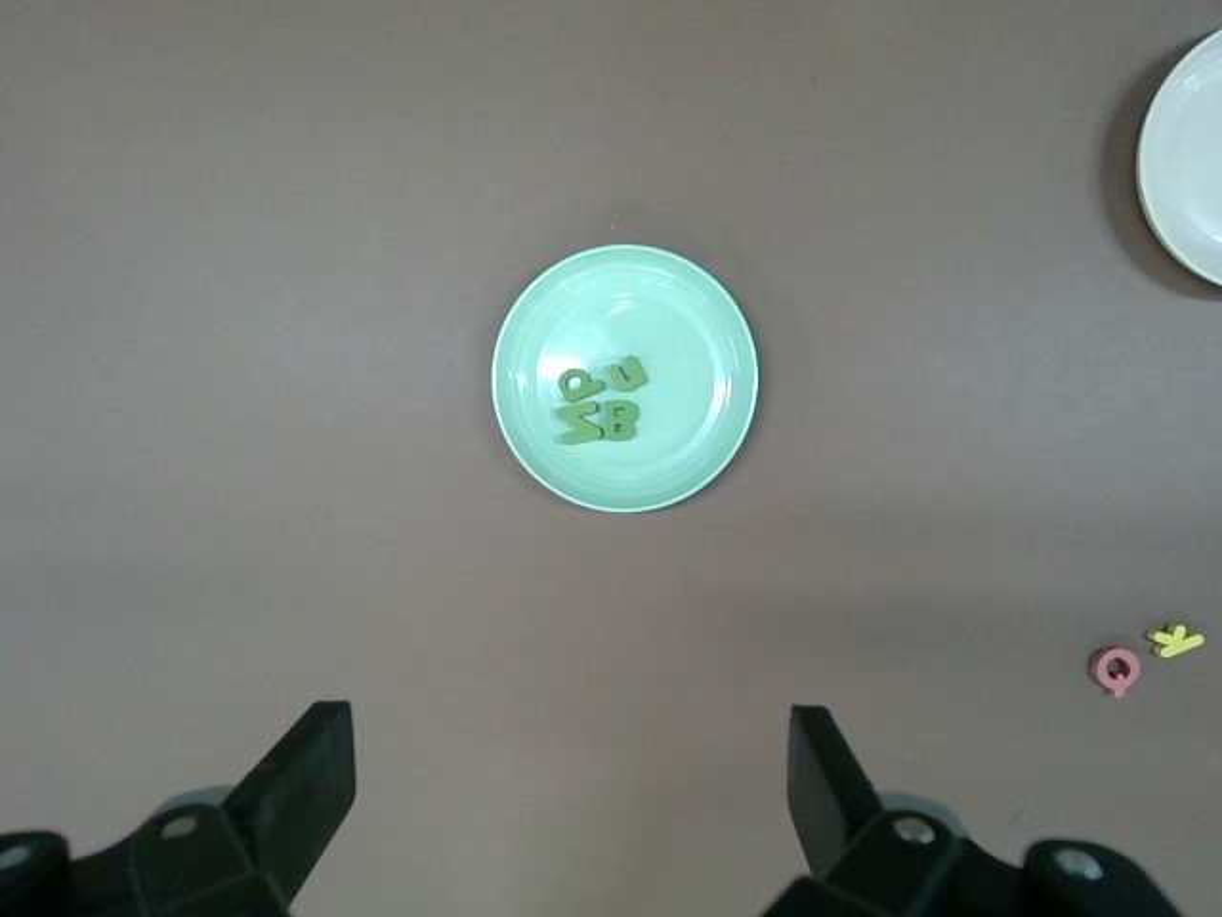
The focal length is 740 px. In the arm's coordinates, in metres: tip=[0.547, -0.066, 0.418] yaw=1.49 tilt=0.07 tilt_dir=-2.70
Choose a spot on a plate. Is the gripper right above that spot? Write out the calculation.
Plate: pixel (631, 325)
Going straight down, the gripper lands at: (624, 530)
Gap right in the picture: about 0.008 m
Gap up in the picture: about 0.159 m
Picture right, in the arm's axes = (cos(yaw), sin(yaw)) = (cos(1.49), sin(1.49)) = (0.081, 0.997)
Picture up, in the arm's axes = (-sin(yaw), cos(yaw)) = (-0.997, 0.081)
Move = gap right * picture right + gap up * picture up = 0.008 * (0.081, 0.997) + 0.159 * (-0.997, 0.081) = (-0.158, 0.021) m
Target = tip + move = (0.547, -0.066) + (-0.158, 0.021) = (0.389, -0.045) m
Length of the move = sqrt((-0.158)^2 + 0.021^2) = 0.159 m
Lined up (within 0.02 m)? 0.159 >= 0.02, so no
